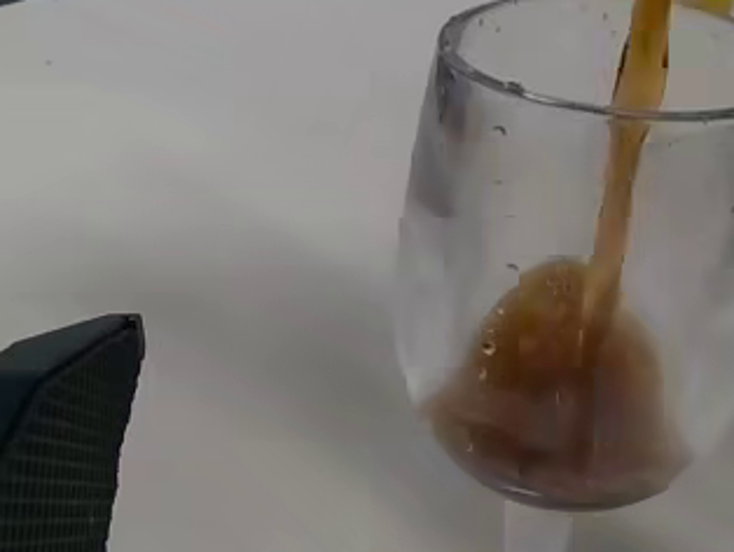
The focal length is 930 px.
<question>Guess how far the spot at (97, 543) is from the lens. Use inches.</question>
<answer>3.4 inches</answer>
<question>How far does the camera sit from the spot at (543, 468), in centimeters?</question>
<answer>18.3 centimeters</answer>
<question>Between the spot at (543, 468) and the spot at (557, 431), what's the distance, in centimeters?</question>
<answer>1.0 centimeters</answer>
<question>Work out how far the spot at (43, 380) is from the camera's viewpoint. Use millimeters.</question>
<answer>77 millimeters</answer>
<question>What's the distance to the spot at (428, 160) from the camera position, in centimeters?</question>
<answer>17.3 centimeters</answer>
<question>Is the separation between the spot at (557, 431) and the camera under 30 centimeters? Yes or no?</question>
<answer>Yes</answer>
